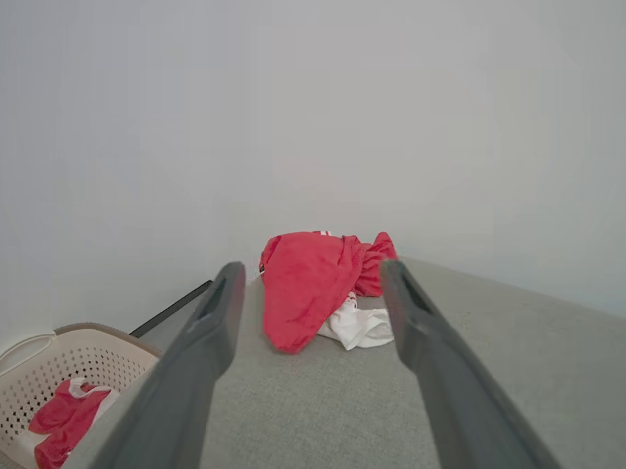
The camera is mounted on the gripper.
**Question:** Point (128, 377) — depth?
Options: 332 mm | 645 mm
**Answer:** 645 mm

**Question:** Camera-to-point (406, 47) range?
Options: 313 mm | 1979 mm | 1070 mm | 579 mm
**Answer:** 579 mm

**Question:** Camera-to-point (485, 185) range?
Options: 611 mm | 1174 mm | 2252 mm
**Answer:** 611 mm

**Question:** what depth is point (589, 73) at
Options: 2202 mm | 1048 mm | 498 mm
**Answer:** 498 mm

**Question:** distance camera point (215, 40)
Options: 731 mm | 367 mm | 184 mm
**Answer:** 731 mm

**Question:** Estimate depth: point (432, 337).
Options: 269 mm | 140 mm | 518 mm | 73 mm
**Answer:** 73 mm

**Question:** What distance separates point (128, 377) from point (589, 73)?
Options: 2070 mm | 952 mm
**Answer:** 952 mm

